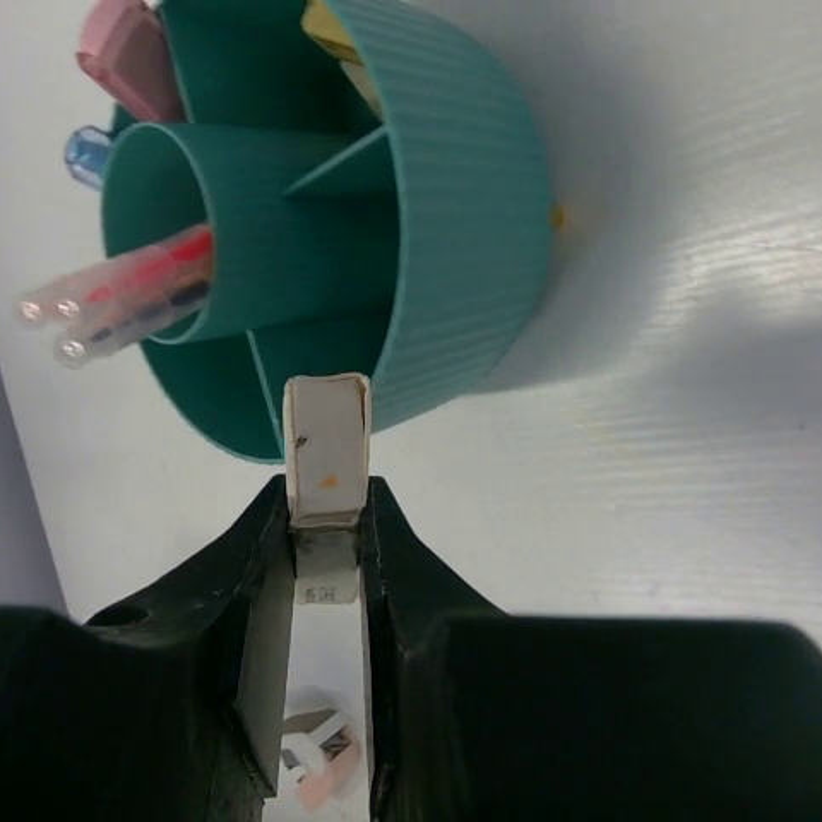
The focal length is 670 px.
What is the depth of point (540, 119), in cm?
22.7
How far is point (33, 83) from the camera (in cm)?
48.5
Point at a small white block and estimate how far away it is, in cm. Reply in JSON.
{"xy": [326, 449], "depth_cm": 12.6}
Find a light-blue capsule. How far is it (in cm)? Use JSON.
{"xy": [88, 158], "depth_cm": 23.2}
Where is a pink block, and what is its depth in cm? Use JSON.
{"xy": [127, 52], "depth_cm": 19.8}
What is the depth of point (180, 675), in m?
0.048
